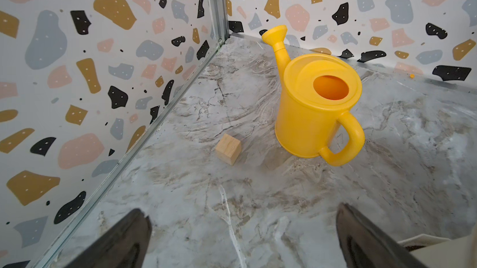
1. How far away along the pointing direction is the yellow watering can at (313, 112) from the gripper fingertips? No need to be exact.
141 millimeters.
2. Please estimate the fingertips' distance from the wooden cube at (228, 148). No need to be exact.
200 millimeters.
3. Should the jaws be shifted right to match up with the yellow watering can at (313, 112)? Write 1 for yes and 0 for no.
1
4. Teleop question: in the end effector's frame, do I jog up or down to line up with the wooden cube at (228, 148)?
Down.
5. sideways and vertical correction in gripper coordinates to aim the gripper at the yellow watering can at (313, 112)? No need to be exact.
Right: 84 millimeters, then down: 21 millimeters.
